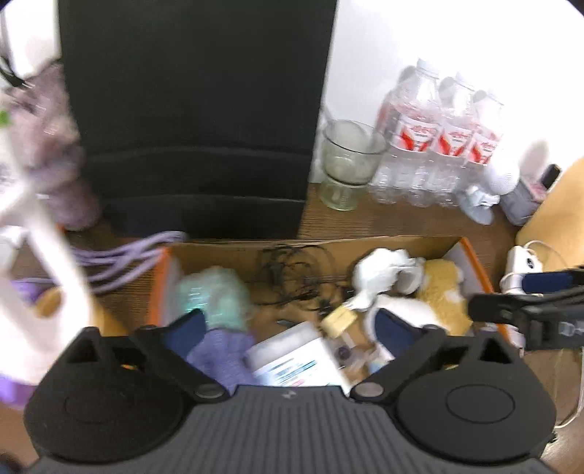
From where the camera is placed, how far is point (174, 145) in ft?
0.776

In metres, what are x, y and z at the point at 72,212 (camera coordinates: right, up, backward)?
(-0.305, 0.045, -0.289)

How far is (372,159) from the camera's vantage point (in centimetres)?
30.5

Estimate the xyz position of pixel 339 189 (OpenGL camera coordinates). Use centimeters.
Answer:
(6.5, 7.3, -35.4)

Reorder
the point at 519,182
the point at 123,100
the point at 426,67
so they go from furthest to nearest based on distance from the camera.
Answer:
the point at 519,182 → the point at 426,67 → the point at 123,100

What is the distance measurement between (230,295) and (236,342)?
0.043 m

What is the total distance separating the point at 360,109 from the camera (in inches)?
12.96

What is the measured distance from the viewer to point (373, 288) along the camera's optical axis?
26.0cm

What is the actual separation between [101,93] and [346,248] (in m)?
0.287

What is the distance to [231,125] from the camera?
225mm

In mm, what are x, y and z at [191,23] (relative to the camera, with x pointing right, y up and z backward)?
(-77, 170, -148)

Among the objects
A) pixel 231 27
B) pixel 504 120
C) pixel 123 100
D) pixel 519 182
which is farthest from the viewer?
pixel 519 182

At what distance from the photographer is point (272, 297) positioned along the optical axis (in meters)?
0.284

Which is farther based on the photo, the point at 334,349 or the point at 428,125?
the point at 428,125

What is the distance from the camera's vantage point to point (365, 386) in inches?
2.40

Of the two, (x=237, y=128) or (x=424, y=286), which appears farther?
(x=424, y=286)

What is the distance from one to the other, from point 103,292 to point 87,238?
0.104m

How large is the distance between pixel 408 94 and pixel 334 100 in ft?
0.316

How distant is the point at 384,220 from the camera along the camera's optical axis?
385 mm

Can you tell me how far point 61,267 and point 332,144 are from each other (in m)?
0.306

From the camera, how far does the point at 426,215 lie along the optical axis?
402 mm

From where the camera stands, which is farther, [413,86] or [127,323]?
[413,86]

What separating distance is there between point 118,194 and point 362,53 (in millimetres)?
338
